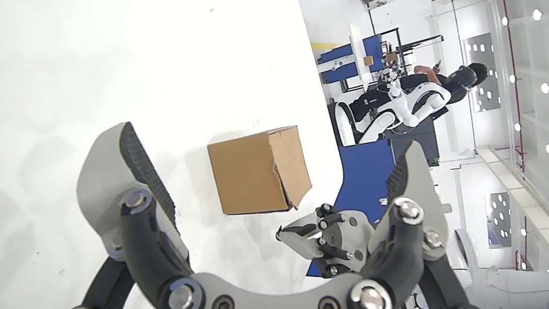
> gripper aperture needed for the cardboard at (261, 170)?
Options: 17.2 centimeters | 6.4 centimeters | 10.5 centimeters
10.5 centimeters
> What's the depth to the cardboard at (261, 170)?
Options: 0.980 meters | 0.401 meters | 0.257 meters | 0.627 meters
0.257 meters
